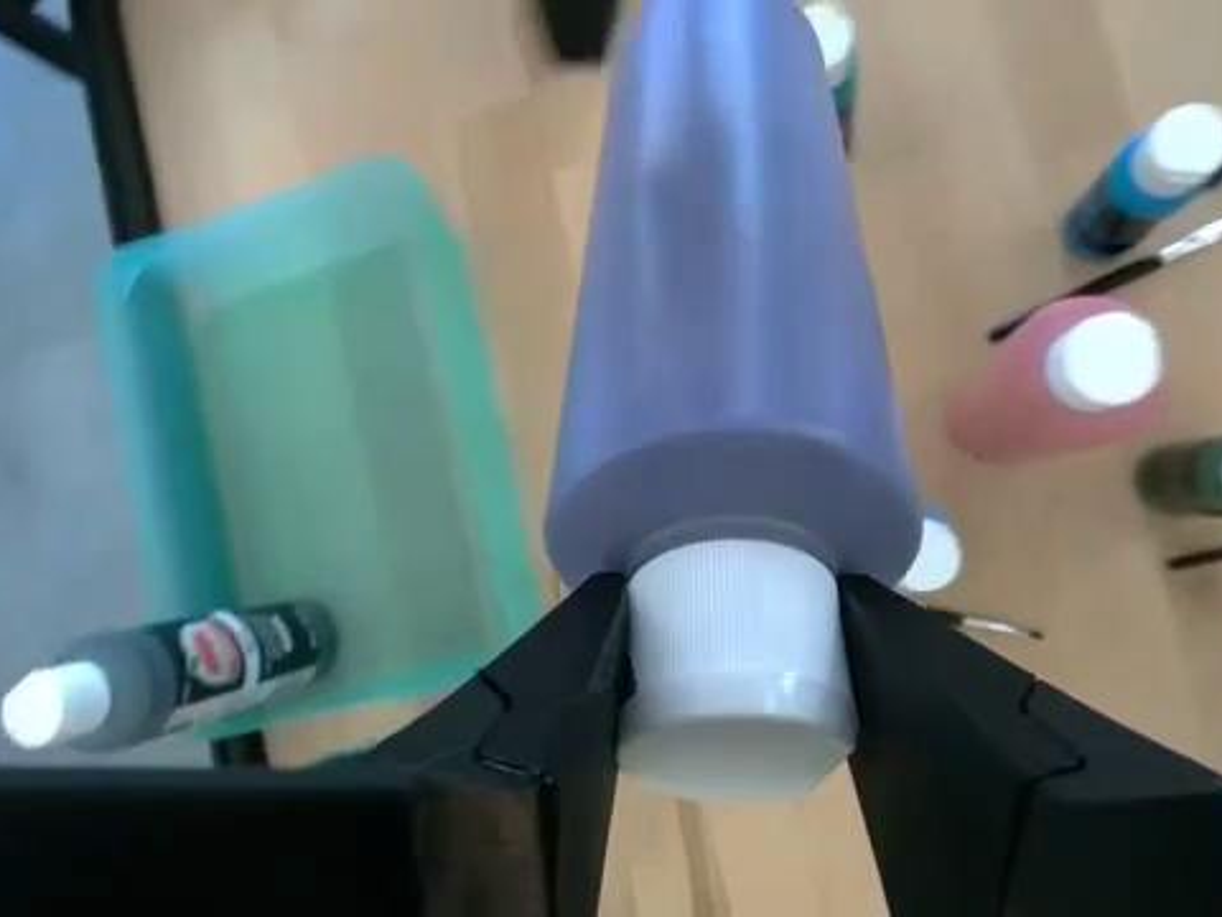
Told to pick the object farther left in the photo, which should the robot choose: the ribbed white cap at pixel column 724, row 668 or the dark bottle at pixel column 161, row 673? the dark bottle
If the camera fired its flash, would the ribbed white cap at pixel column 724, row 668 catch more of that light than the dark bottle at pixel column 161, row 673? yes
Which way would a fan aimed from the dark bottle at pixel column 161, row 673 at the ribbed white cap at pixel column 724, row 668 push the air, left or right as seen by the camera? right
